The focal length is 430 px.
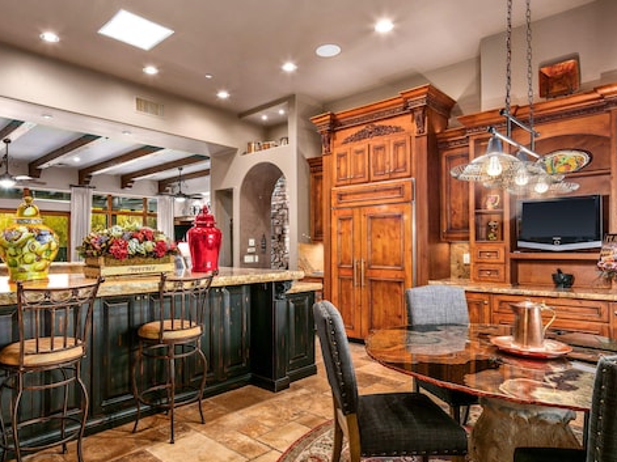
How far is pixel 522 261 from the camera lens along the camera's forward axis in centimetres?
469

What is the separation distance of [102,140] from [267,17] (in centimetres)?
446

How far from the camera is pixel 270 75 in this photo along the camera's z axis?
17.8ft

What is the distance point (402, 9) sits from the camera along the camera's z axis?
4.08 metres

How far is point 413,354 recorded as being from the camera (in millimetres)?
2037

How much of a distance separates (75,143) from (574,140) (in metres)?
7.47

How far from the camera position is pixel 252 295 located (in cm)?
378

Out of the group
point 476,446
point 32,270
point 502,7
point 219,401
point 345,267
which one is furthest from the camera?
point 345,267

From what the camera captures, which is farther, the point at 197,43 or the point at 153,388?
the point at 197,43

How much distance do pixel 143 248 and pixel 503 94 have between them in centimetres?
397

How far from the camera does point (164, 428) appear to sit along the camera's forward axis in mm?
2781

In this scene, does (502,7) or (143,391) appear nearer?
(143,391)

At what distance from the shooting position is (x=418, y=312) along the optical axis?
2.89m

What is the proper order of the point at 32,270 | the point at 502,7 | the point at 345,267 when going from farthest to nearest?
the point at 345,267 → the point at 502,7 → the point at 32,270

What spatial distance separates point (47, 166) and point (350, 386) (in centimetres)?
989

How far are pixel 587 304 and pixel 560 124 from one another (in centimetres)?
171

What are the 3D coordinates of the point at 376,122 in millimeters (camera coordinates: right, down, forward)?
(803, -1305, 5338)

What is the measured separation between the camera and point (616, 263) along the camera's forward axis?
3891 millimetres

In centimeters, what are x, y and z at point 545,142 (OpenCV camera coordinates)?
(235, -88, 457)

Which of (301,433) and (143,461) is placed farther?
(301,433)

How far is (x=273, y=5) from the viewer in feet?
12.8

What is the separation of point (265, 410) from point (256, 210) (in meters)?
4.22

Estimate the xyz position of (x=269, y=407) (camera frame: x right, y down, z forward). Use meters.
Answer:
(-0.31, 1.36, 3.22)
